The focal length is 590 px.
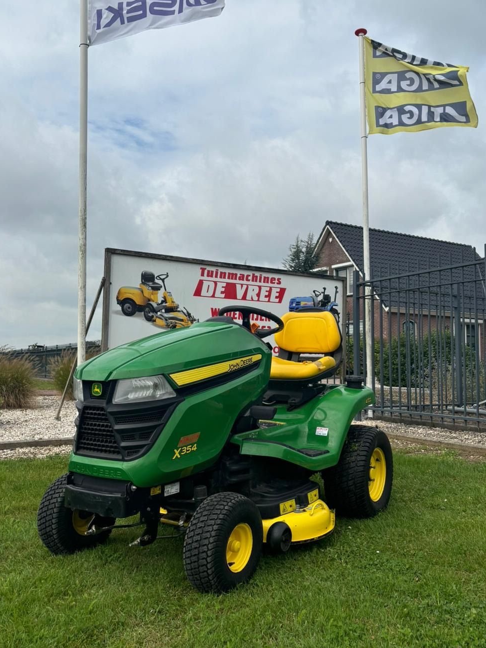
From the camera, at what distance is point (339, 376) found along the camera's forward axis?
8.64 metres

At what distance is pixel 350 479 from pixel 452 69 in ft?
26.4

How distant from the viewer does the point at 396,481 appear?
4834 mm

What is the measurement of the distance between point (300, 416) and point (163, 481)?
1.19 meters

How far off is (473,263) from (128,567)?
5.59 meters

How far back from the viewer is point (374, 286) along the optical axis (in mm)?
8686

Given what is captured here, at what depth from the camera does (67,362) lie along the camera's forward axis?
11294 mm

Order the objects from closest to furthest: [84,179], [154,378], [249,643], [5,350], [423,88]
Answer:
[249,643]
[154,378]
[84,179]
[423,88]
[5,350]

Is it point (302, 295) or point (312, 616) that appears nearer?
point (312, 616)

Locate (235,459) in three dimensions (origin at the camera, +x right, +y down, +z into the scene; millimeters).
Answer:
(-40, 722, 3180)

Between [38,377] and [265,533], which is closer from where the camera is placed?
[265,533]

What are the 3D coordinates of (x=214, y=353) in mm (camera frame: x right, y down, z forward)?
(-144, 148, 3019)

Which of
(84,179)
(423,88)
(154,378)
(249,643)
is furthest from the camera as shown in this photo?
(423,88)

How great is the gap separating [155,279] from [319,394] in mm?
4713

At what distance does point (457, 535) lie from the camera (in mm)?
3431

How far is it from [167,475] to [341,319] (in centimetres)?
644

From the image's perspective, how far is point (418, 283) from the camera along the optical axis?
8.20 m

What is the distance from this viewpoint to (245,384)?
315 centimetres

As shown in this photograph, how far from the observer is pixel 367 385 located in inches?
351

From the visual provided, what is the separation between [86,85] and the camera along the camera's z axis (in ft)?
24.8

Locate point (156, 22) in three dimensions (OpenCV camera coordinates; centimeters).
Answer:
(-111, -387, 764)

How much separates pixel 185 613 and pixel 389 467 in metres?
2.06

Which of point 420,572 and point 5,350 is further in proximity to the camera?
point 5,350
